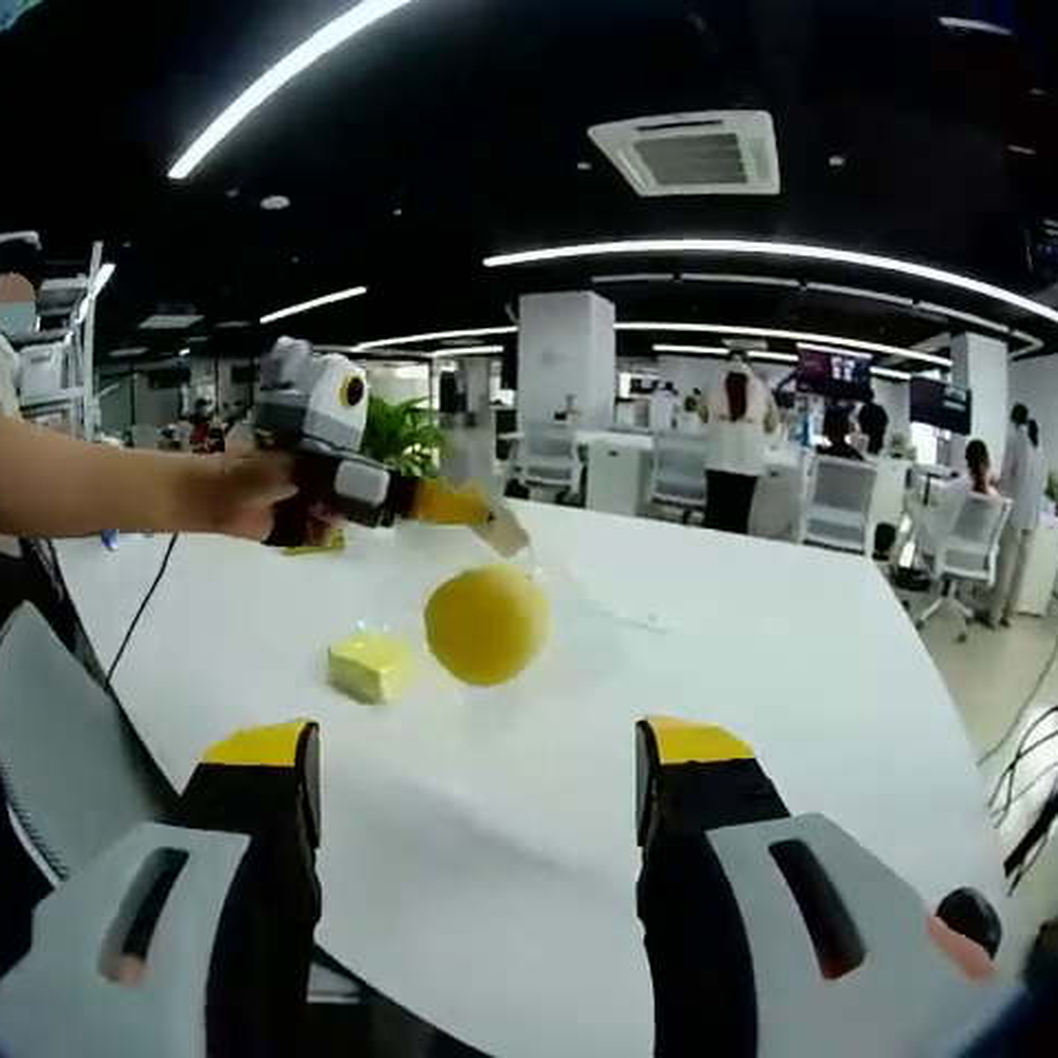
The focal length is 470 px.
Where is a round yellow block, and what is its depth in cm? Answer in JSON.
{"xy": [488, 618], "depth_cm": 26.8}
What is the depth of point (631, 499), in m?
3.23
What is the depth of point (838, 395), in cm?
242.8
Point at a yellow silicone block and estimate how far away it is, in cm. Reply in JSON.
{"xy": [371, 666], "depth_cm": 46.7}
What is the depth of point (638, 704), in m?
0.46
